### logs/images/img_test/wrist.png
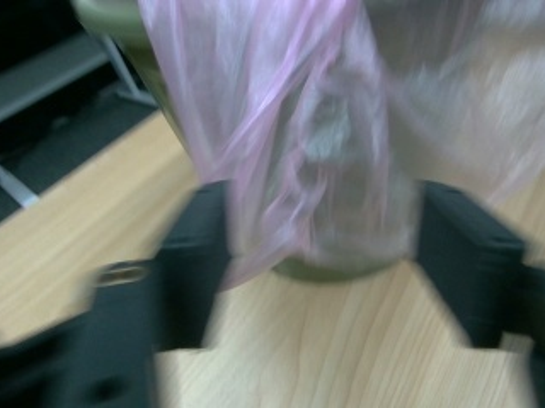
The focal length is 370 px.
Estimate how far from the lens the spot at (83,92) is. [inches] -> 80.6
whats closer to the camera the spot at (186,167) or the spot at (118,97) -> spot at (186,167)
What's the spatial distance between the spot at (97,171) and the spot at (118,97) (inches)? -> 73.8
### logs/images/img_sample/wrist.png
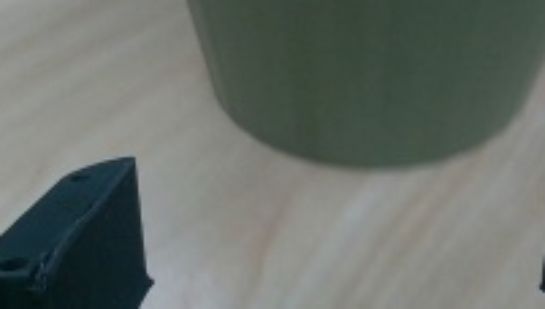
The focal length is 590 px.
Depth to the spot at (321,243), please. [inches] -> 8.9
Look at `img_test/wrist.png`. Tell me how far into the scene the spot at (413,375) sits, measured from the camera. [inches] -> 8.3
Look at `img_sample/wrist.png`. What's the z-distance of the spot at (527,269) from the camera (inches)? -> 8.3
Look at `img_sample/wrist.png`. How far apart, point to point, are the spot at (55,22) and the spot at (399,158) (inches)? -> 8.8
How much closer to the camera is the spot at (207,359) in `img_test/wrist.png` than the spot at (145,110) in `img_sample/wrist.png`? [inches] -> 1.7
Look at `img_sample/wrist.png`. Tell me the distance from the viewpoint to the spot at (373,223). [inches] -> 9.1
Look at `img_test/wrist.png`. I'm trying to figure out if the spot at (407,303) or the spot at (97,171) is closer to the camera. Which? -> spot at (407,303)
